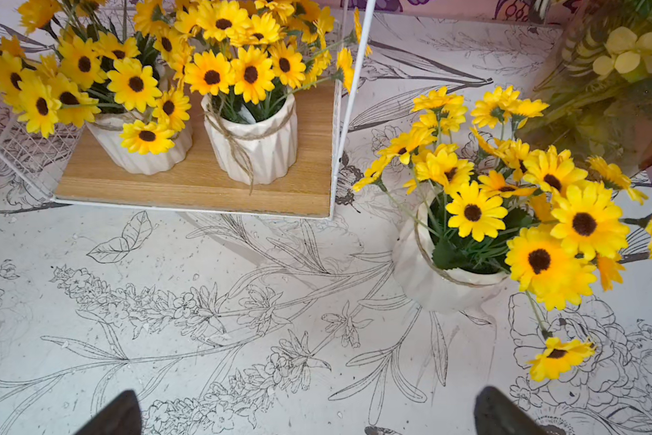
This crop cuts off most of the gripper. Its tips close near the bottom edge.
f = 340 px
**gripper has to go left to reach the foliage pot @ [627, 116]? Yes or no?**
no

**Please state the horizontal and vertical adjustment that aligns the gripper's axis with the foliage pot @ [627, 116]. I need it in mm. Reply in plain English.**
Aligning the claw with the foliage pot @ [627, 116] in gripper coordinates takes 288 mm to the right and 25 mm up.

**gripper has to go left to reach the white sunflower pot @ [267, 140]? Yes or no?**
yes

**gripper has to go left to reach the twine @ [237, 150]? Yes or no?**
yes

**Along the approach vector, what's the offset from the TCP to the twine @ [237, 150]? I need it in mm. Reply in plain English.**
The twine @ [237, 150] lies ahead of the gripper tips, along the gripper axis, by 230 mm.

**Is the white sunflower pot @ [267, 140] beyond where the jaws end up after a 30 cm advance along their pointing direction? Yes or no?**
no

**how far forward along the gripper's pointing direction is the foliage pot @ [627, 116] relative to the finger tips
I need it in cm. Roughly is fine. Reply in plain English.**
Along the tool axis, the foliage pot @ [627, 116] sits beyond the tool tip by 25 cm.

